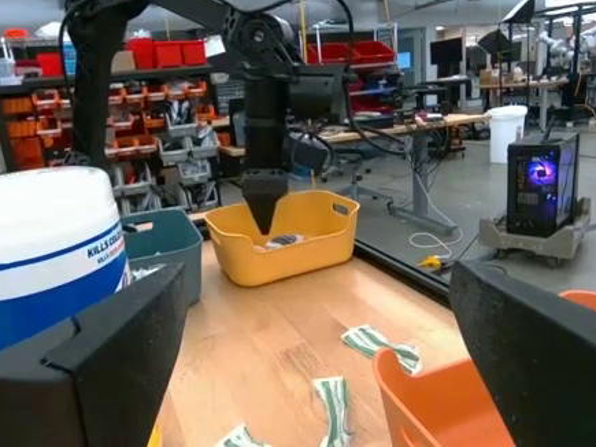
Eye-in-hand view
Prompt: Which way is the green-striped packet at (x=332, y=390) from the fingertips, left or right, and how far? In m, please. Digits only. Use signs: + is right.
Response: +0.037

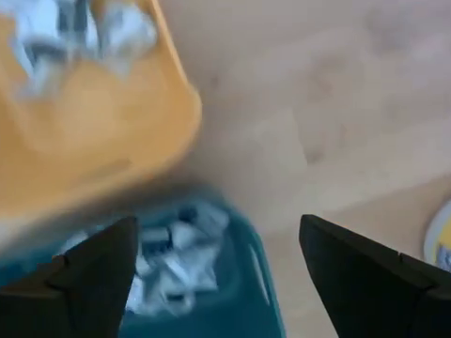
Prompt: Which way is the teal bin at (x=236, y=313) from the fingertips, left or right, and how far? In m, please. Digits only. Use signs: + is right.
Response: +0.029

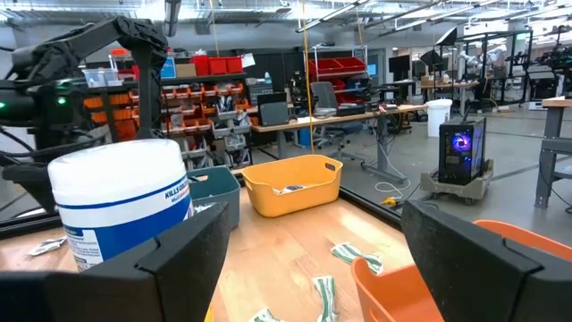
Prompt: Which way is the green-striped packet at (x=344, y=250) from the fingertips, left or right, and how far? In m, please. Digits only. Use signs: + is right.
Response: +0.076

